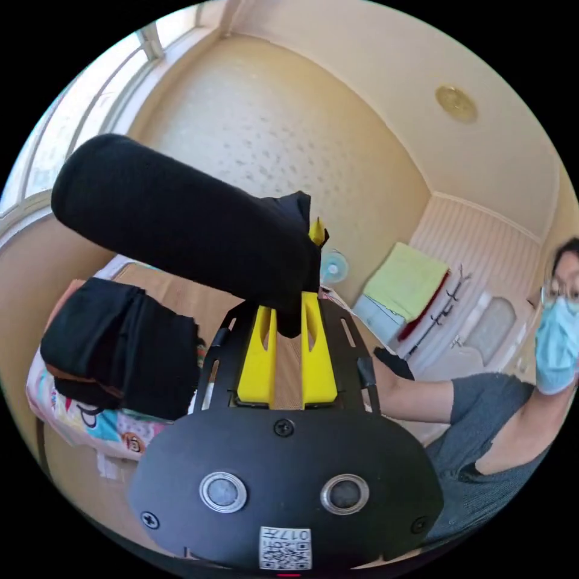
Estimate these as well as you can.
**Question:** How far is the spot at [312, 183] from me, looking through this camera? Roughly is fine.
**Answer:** Close to 1.7 m.

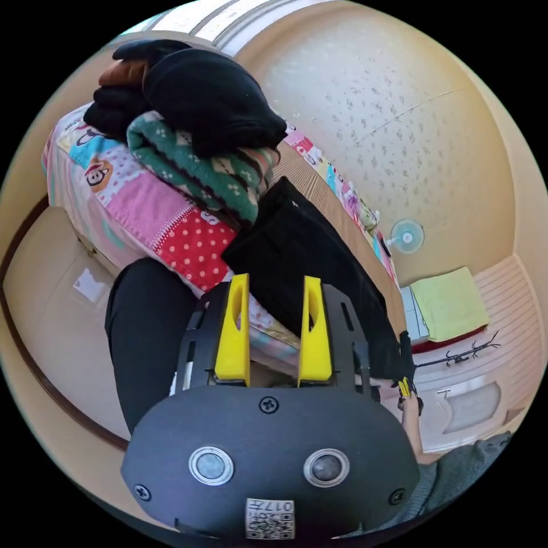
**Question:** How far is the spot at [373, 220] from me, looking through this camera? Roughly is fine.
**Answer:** Close to 1.2 m.

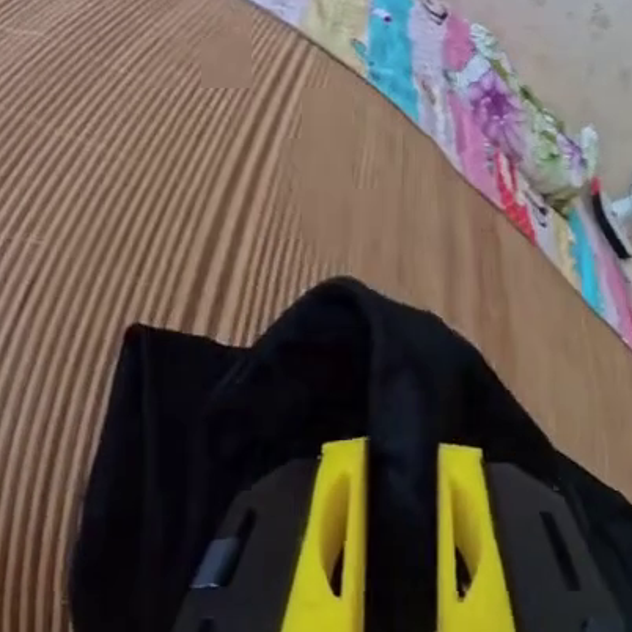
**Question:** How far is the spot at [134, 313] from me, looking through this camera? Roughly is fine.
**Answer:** Close to 0.3 m.

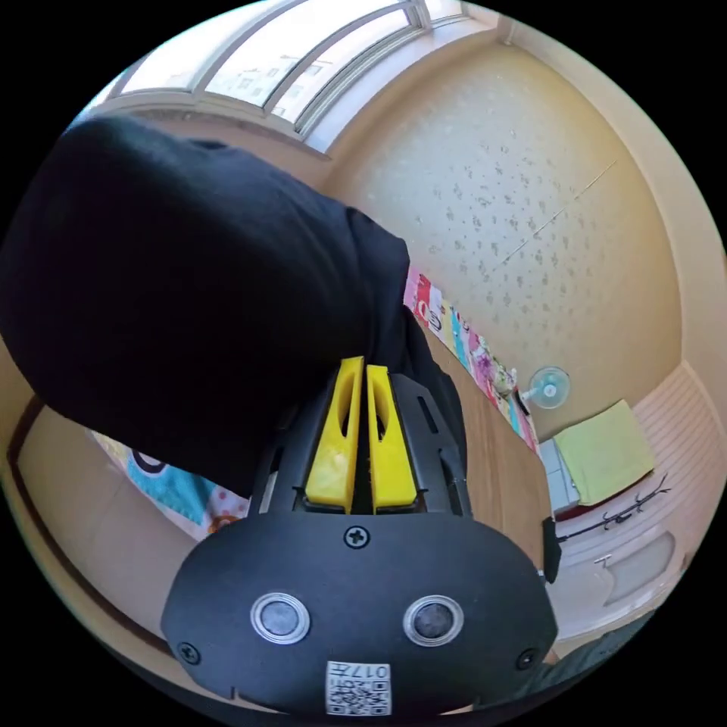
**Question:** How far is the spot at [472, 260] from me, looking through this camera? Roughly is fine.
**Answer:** Close to 1.5 m.

